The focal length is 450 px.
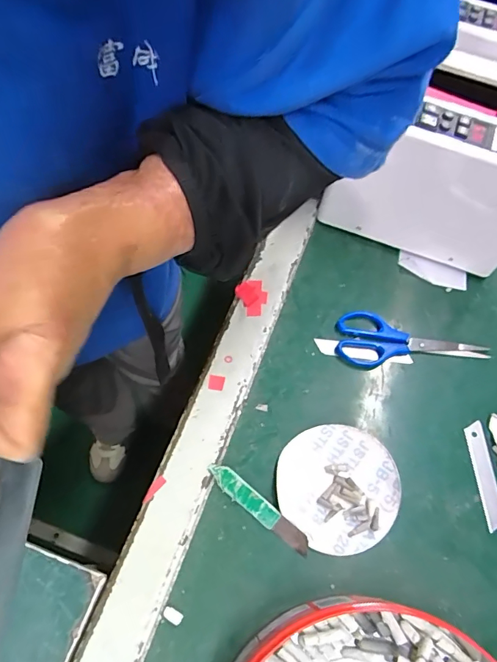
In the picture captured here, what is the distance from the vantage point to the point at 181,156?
9.03 inches

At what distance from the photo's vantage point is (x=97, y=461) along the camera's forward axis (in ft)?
3.49

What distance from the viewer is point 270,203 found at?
0.27 meters

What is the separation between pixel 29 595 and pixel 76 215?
327 mm

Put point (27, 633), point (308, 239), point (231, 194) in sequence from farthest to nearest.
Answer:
point (308, 239), point (27, 633), point (231, 194)

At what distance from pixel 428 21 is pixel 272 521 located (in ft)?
1.19

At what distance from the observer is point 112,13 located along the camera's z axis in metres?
0.20

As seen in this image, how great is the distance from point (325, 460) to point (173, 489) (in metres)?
0.15

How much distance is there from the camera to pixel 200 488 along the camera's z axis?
15.64 inches

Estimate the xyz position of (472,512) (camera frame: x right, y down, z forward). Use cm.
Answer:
(21.2, 17.2, 40.6)

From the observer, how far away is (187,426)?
0.42 m

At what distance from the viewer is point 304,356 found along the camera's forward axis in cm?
48.3

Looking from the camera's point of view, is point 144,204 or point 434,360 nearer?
point 144,204

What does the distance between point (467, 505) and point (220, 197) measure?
0.37 m

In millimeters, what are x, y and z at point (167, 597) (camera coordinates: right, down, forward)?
(-69, 227, 358)

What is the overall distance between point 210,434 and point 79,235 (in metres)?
0.26

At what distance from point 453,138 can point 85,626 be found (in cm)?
53.3

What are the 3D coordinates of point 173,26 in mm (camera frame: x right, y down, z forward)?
(-33, -132, 210)

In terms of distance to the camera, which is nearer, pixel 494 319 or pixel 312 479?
pixel 312 479

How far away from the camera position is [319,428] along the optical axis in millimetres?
432

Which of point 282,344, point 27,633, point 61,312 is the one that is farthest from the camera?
point 282,344

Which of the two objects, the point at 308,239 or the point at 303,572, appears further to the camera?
the point at 308,239

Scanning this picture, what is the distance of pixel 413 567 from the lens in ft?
1.27
